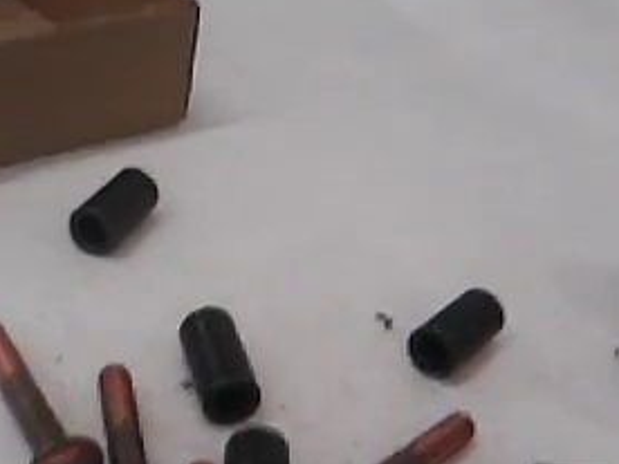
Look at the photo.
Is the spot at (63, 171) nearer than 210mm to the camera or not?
Nope

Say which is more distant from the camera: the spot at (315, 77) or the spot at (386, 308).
The spot at (315, 77)

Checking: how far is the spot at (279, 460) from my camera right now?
282mm

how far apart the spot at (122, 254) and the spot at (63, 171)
54mm

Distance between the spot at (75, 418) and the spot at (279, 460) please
61mm

